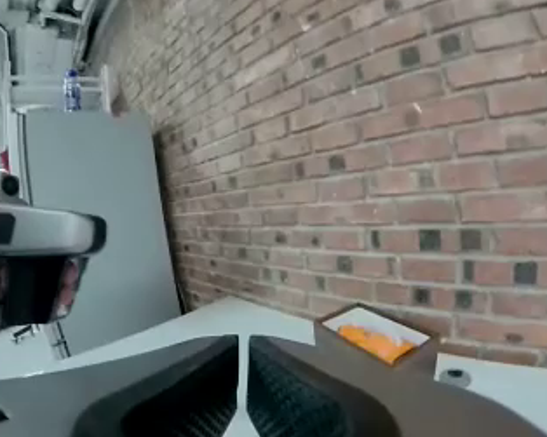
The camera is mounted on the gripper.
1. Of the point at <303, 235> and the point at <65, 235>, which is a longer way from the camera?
point at <303, 235>
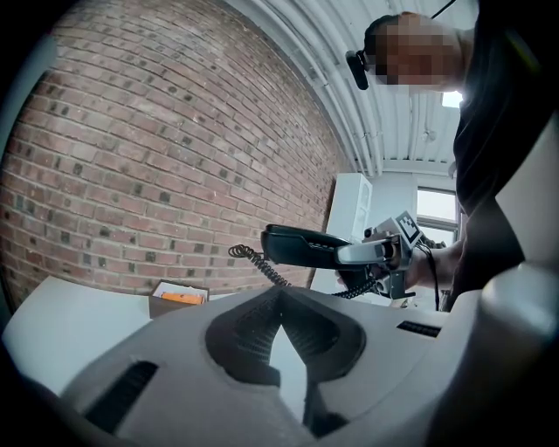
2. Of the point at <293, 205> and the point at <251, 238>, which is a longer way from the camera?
point at <293, 205>
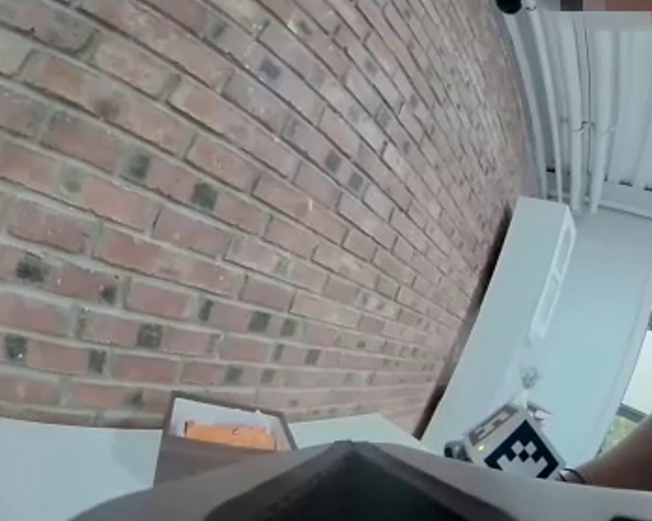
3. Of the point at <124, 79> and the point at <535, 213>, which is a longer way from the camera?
point at <535, 213>
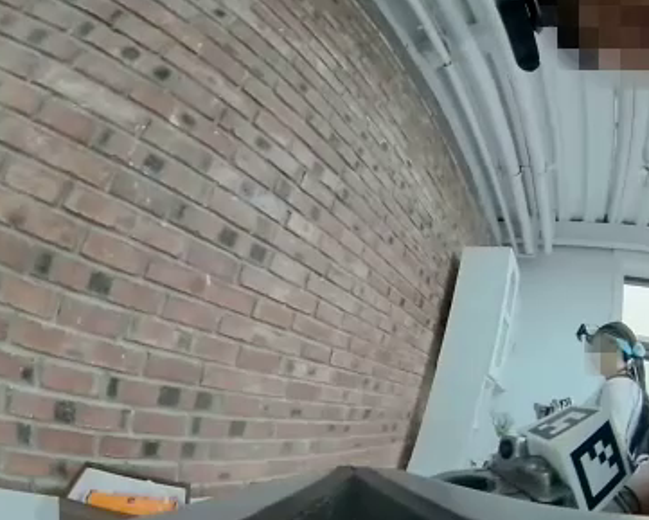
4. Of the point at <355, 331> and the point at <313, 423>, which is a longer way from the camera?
point at <355, 331>
